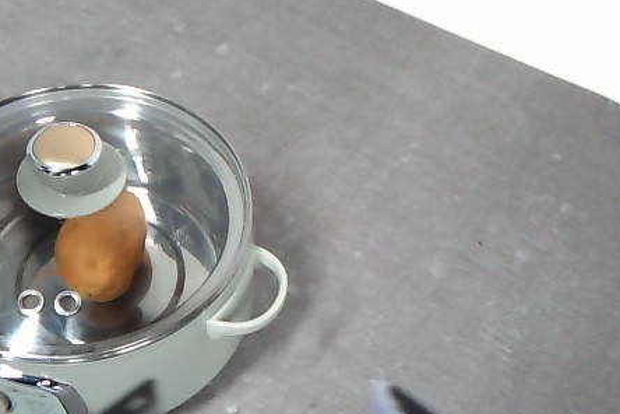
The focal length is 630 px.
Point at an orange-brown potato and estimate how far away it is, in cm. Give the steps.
Location: (99, 246)
Opposite edges: (59, 275), (145, 231)
Apparent size = √((145 - 59)² + (275 - 231)²) = 97 px
Actual size ≈ 7.1 cm
Depth = focal length × actual size / apparent size = 630 × 7.1 / 97 = 46.1 cm
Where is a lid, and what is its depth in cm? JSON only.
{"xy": [48, 155], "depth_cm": 38.8}
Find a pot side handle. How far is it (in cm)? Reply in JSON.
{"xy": [221, 327], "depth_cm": 41.4}
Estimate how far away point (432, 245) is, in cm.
61.2
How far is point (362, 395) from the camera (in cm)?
52.3
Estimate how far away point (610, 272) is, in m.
0.605
